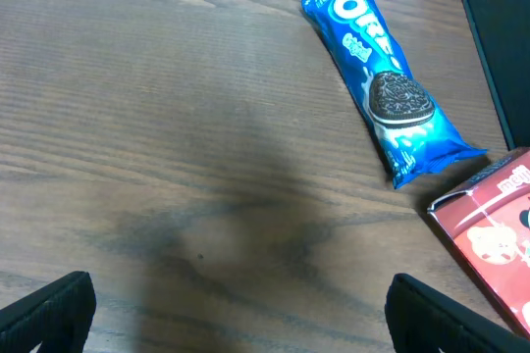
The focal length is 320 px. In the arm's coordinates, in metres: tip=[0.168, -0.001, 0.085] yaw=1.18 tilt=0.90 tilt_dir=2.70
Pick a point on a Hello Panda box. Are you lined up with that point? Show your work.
Hello Panda box: at (492, 214)
Spot straight below the gripper: (224, 307)
Error right in the image ~ 0.147 m
Error up in the image ~ 0.048 m
Image right, in the arm's axes = (cos(yaw), sin(yaw)) = (cos(1.18), sin(1.18)) = (0.381, 0.925)
Image up, in the arm's axes = (-sin(yaw), cos(yaw)) = (-0.925, 0.381)
Move = error right * image right + error up * image up = 0.147 * (0.381, 0.925) + 0.048 * (-0.925, 0.381) = (0.012, 0.154) m
Goal = tip + move = (0.168, -0.001) + (0.012, 0.154) = (0.180, 0.153) m
Length of the move = sqrt(0.012**2 + 0.154**2) = 0.154 m
Lined up (within 0.02 m)? 0.154 >= 0.02, so no
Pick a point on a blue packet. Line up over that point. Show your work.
Blue packet: at (422, 142)
Spot straight below the gripper: (224, 307)
Error right in the image ~ 0.120 m
Error up in the image ~ 0.095 m
Image right, in the arm's axes = (cos(yaw), sin(yaw)) = (cos(1.18), sin(1.18)) = (0.381, 0.925)
Image up, in the arm's axes = (-sin(yaw), cos(yaw)) = (-0.925, 0.381)
Move = error right * image right + error up * image up = 0.120 * (0.381, 0.925) + 0.095 * (-0.925, 0.381) = (-0.042, 0.147) m
Goal = tip + move = (0.168, -0.001) + (-0.042, 0.147) = (0.126, 0.146) m
Length of the move = sqrt((-0.042)**2 + 0.147**2) = 0.153 m
Lined up to begin with (within 0.02 m)? 0.153 >= 0.02, so no
